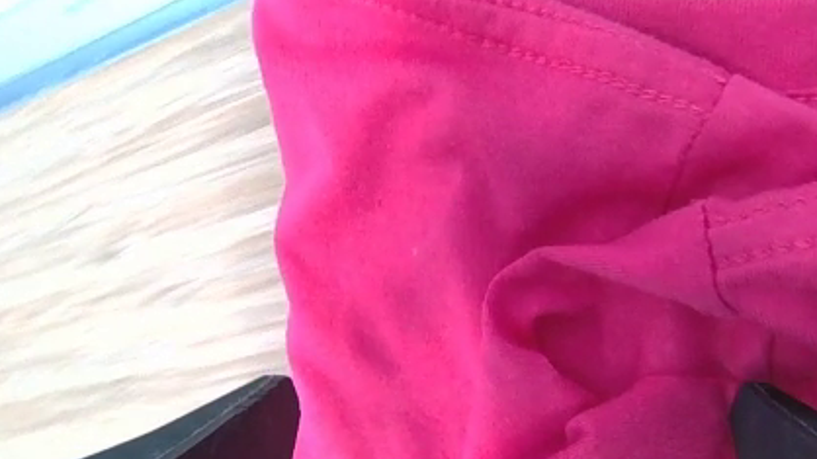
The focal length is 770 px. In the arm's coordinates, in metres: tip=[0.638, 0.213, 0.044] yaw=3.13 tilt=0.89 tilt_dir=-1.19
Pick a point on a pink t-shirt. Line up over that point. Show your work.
Pink t-shirt: at (579, 211)
Spot straight below the gripper: (508, 400)
Error right in the picture: about 0.012 m
Error up in the picture: about 0.036 m
Picture right, in the arm's axes = (cos(yaw), sin(yaw)) = (cos(3.13), sin(3.13)) = (-1.000, 0.012)
Picture up, in the arm's axes = (-sin(yaw), cos(yaw)) = (-0.012, -1.000)
Move = error right * picture right + error up * picture up = 0.012 * (-1.000, 0.012) + 0.036 * (-0.012, -1.000) = (-0.012, -0.036) m
Goal = tip + move = (0.638, 0.213) + (-0.012, -0.036) = (0.626, 0.177) m
Distance to move = sqrt((-0.012)^2 + (-0.036)^2) = 0.038 m
Already lined up (within 0.02 m)? 0.038 >= 0.02, so no
